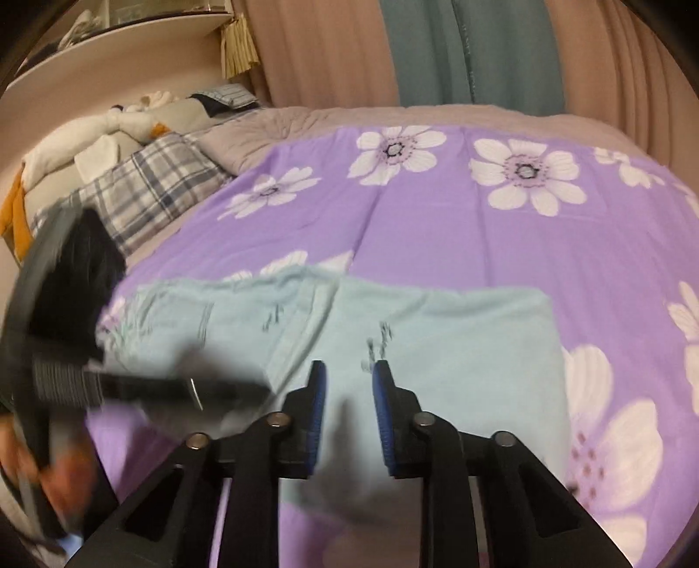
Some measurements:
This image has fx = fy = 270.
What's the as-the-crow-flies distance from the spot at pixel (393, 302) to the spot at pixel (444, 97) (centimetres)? 129.3 cm
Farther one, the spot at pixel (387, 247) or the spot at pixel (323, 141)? the spot at pixel (323, 141)
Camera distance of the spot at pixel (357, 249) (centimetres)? 32.9 cm
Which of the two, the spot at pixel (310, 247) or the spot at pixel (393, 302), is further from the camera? the spot at pixel (310, 247)
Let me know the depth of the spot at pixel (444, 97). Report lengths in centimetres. 95.7 cm
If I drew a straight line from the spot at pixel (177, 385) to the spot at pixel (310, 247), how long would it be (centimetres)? 25.6 cm
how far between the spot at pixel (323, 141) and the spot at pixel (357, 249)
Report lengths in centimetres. 48.2 cm
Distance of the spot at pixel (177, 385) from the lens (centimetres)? 14.3 cm
